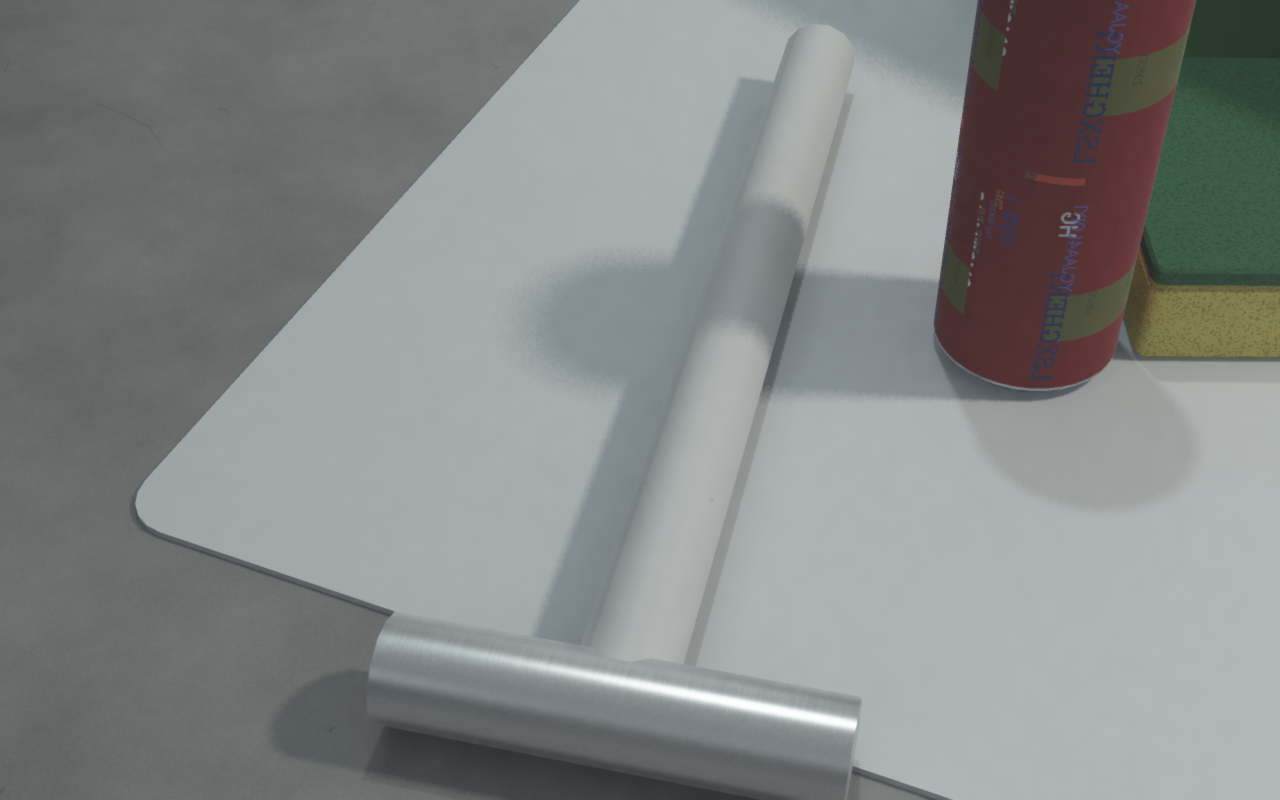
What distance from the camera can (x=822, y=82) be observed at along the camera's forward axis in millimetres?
582

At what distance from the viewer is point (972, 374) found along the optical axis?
0.502 meters

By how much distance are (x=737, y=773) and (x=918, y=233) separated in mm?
230

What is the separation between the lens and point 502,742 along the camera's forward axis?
0.398 meters

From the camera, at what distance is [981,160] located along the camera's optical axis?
461 mm

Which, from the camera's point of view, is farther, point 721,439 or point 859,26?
point 859,26

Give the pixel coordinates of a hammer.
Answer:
(668, 537)

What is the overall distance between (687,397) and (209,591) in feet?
0.438

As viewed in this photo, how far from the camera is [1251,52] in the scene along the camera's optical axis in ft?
1.961

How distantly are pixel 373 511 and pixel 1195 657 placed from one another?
21.3cm

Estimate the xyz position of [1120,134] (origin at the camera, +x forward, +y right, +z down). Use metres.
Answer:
(0.441, 0.121, -0.067)

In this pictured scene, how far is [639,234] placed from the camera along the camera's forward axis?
0.560 metres

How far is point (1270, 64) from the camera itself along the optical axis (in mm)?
571

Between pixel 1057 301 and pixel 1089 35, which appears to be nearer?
pixel 1089 35

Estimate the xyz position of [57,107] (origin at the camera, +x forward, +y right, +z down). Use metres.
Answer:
(0.621, -0.206, -0.103)

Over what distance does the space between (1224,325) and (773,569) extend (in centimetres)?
15.7

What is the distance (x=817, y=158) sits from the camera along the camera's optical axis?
55.7cm

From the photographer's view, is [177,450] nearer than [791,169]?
Yes
